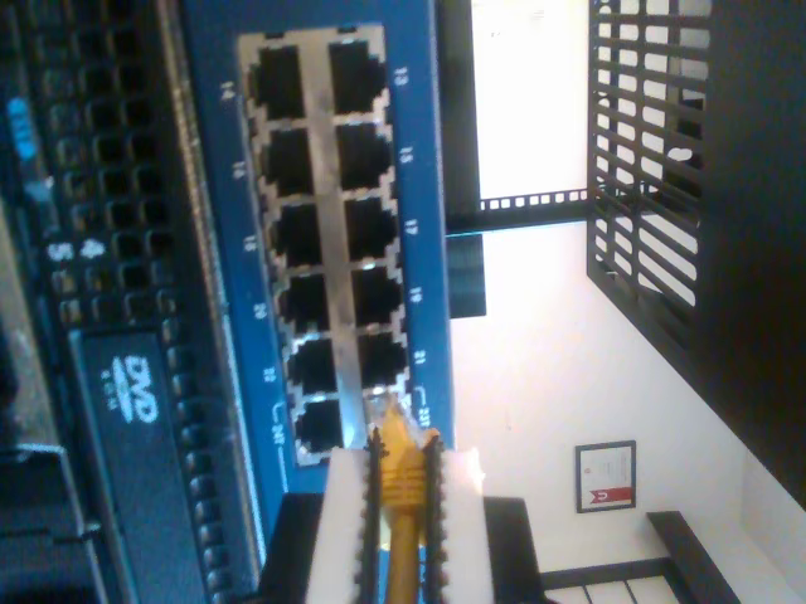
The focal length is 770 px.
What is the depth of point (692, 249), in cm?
40.8
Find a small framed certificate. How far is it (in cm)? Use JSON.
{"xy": [606, 466], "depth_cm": 379.4}
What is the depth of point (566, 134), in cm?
269.6
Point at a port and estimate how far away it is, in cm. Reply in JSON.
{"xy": [370, 225], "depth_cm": 15.1}
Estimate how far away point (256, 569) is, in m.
0.163
